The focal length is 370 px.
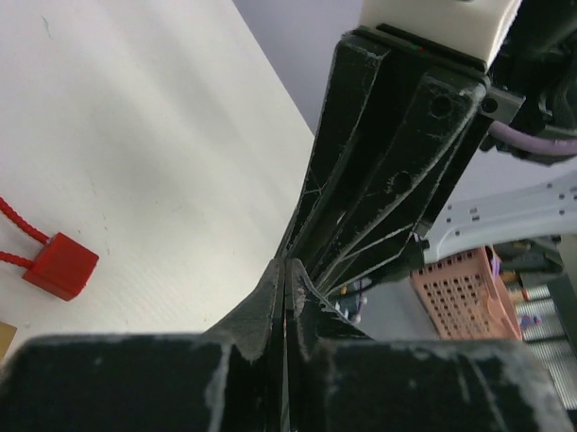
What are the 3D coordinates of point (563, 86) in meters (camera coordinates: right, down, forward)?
(0.156, -0.074, 0.206)

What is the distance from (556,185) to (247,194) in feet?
1.172

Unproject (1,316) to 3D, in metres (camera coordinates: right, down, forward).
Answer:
(-0.164, 0.057, 0.209)

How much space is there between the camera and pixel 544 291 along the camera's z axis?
9.879 ft

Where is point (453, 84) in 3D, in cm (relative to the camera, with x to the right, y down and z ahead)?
(6.0, -4.8, 13.2)

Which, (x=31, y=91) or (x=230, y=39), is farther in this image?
(x=230, y=39)

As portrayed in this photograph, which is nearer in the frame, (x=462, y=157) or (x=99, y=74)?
(x=462, y=157)

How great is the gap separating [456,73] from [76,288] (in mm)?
238

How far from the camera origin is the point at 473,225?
0.428 meters

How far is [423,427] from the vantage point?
0.029m

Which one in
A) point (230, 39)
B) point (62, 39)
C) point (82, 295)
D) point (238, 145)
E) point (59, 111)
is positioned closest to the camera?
point (82, 295)

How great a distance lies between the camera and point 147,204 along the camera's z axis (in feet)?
1.052

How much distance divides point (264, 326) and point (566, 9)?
195mm

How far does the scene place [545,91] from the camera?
0.688ft

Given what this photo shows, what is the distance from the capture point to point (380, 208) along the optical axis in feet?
0.506

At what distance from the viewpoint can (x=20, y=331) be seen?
21.3 centimetres

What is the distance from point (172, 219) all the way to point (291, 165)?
273mm

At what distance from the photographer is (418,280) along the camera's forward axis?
842 mm

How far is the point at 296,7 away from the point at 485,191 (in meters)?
0.513

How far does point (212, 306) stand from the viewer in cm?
34.4

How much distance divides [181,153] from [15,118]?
0.149 m

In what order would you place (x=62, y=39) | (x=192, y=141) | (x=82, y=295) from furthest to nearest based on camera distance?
(x=192, y=141)
(x=62, y=39)
(x=82, y=295)
